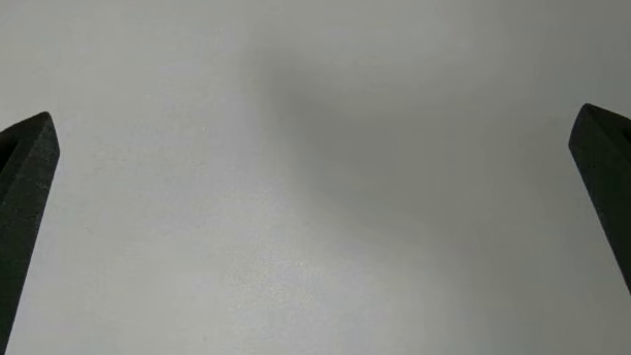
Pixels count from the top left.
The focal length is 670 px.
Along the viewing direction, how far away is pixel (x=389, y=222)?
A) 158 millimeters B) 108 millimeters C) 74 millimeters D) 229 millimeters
D
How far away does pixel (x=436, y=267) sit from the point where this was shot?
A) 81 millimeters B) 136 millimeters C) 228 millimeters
C
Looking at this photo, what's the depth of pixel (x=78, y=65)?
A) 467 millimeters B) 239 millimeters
B
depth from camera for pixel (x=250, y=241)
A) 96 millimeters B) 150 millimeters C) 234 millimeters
C
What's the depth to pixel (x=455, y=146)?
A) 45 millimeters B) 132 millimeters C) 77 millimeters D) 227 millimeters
D
